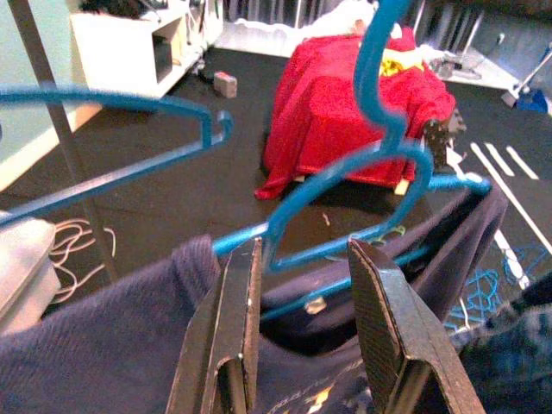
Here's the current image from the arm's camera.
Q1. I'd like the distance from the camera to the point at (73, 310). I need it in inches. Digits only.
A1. 4.4

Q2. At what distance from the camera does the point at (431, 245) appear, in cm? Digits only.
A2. 22.0

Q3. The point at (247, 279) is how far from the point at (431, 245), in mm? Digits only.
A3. 176

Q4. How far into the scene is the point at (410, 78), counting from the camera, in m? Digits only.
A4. 1.236

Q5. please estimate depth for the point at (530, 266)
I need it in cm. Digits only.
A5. 130.7

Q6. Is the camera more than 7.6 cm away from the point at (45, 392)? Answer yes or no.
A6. Yes

